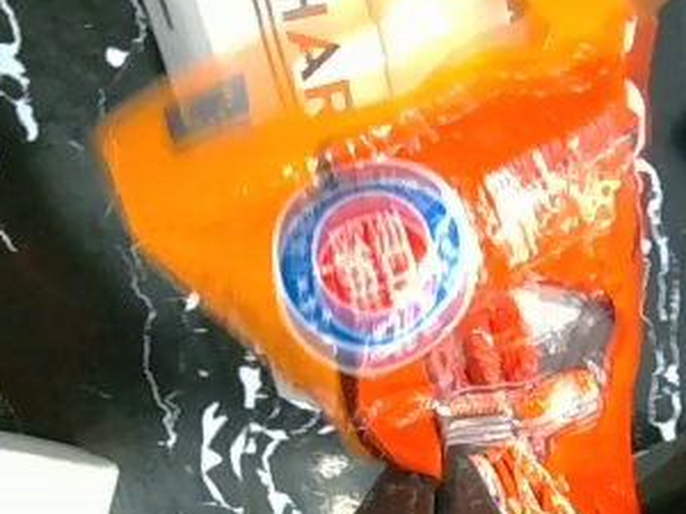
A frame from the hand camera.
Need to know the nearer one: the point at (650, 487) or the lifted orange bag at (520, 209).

The lifted orange bag at (520, 209)

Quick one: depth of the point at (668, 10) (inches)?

16.7 in

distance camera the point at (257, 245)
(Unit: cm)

11.2 cm

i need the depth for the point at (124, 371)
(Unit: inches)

11.2 in

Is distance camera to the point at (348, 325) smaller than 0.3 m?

Yep

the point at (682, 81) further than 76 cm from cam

Nope

